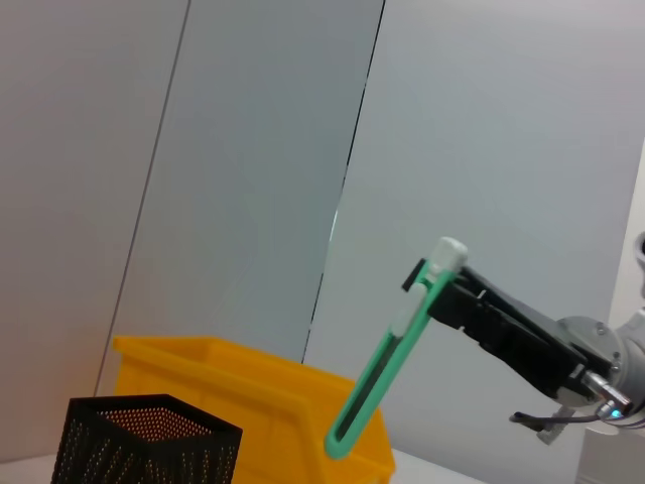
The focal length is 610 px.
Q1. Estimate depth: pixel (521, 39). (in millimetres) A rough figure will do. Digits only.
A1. 917

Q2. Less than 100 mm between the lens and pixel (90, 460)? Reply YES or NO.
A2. NO

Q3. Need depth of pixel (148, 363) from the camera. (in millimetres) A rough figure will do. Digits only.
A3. 498

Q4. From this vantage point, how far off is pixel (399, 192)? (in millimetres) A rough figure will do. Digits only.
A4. 937

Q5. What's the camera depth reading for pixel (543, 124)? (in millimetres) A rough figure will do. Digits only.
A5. 893

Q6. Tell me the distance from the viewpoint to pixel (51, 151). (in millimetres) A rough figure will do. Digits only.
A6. 499

